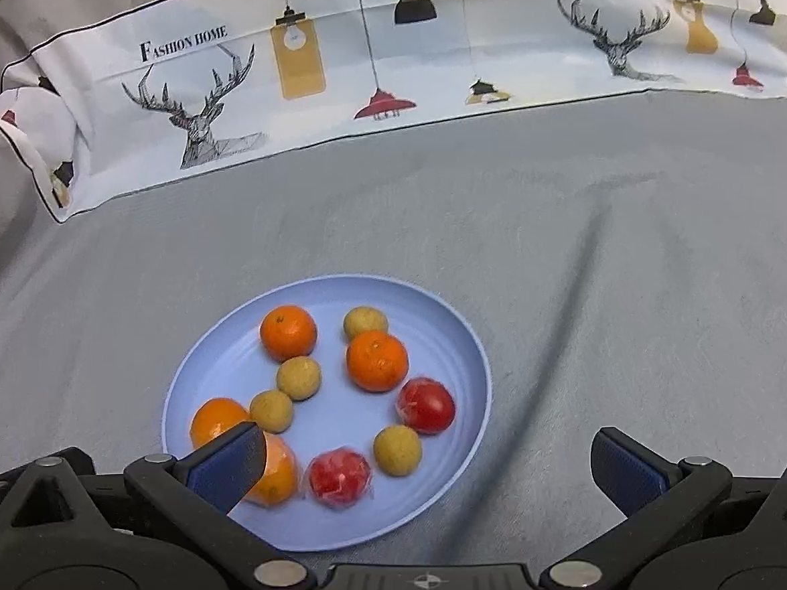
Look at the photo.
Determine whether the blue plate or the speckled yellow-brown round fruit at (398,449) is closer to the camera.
the speckled yellow-brown round fruit

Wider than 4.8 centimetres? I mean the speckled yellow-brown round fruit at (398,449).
no

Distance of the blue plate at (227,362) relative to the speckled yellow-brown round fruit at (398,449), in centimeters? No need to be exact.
15 centimetres

